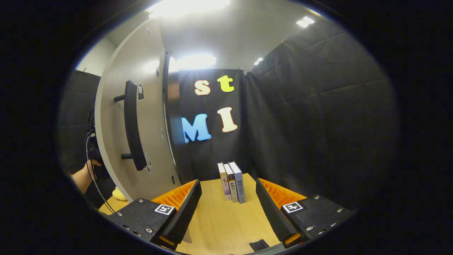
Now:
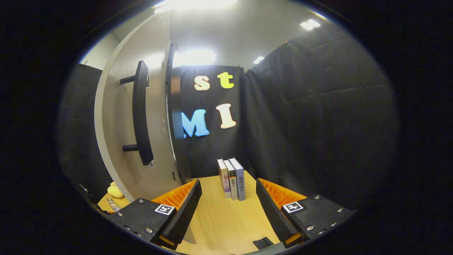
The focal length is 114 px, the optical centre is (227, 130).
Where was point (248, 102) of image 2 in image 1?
[249, 105]
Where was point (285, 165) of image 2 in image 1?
[287, 167]
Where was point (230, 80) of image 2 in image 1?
[230, 83]
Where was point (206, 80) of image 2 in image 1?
[207, 85]
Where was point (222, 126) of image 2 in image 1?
[223, 130]
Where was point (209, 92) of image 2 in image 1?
[209, 97]
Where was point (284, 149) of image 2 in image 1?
[286, 151]
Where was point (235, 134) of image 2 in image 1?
[236, 137]
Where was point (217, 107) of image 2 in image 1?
[218, 111]
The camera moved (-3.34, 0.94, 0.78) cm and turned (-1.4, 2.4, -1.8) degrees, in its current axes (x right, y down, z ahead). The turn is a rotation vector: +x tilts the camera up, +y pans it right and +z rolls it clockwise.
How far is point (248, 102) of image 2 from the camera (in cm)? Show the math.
In image 1: (249, 105)
Lens distortion: too large to triangulate
Estimated depth: about 123.8 cm
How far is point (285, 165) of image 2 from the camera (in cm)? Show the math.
In image 1: (287, 167)
Lens distortion: too large to triangulate
Estimated depth: about 80.4 cm
